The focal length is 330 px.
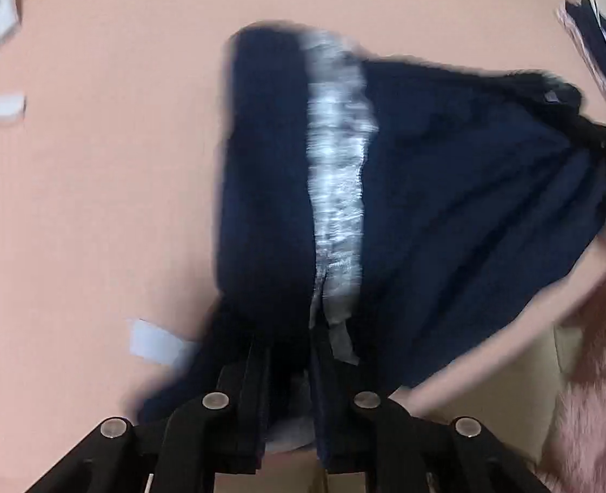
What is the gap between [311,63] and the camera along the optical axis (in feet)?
0.48

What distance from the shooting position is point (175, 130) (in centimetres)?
15.4

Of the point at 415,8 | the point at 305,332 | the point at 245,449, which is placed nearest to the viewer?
the point at 245,449

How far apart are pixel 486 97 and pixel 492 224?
0.08 m

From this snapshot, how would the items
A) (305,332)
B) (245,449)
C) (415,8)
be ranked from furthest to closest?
(415,8)
(305,332)
(245,449)

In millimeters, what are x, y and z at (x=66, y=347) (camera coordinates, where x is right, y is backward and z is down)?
(-119, -131, 52)

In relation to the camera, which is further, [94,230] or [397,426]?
[94,230]

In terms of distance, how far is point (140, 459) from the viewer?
2.24 inches

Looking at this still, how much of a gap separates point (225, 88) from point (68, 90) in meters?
0.10

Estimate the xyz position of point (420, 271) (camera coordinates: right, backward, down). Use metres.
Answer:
(0.050, -0.136, 0.011)

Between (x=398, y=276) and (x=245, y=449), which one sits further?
(x=398, y=276)

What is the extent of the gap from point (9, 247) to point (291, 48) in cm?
18.6

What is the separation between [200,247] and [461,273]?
0.12 meters

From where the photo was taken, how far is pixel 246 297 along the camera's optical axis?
12.4 cm

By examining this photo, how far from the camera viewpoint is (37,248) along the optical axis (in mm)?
133

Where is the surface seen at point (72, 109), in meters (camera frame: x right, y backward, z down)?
(-0.130, -0.143, -0.078)

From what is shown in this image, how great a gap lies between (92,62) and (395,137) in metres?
0.18

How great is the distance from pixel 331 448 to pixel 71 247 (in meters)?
0.15

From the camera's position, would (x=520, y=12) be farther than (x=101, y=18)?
Yes

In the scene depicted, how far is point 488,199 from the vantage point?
14.8 cm

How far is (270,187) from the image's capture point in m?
0.13

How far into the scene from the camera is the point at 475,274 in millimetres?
140

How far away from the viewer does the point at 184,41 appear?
160mm
